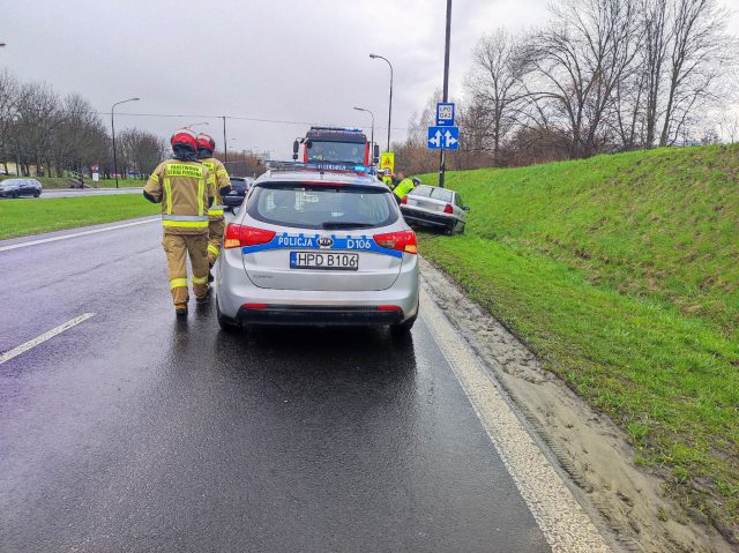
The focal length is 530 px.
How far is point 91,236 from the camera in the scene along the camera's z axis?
12852 mm

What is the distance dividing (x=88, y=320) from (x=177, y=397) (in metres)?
2.45

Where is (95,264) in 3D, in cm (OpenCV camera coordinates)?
(-460, -19, 883)

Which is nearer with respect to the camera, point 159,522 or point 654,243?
point 159,522

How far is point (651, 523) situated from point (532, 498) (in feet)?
1.77

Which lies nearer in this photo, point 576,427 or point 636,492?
point 636,492

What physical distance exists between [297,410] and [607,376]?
8.51ft

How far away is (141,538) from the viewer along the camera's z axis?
2268 mm

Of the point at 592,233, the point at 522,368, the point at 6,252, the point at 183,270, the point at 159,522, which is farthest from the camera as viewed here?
the point at 592,233

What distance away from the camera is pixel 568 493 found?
272 cm

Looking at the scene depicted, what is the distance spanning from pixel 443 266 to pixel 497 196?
44.9ft

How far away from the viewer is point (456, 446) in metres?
3.21

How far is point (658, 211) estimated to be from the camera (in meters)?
11.4

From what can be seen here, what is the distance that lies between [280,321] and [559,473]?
250 cm

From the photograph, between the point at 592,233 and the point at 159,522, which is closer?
the point at 159,522

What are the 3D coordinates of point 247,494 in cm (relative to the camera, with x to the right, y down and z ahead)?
(-60, 108, 261)

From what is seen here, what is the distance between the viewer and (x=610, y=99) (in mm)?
36812

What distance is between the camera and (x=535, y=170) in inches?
949

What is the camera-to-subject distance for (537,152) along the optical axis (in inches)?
1592

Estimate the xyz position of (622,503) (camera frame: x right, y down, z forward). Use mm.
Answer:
(1272, 1141, 2641)

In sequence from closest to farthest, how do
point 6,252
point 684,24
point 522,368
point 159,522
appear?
point 159,522, point 522,368, point 6,252, point 684,24

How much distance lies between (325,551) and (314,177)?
3.44m

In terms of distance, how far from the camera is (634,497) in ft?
8.84
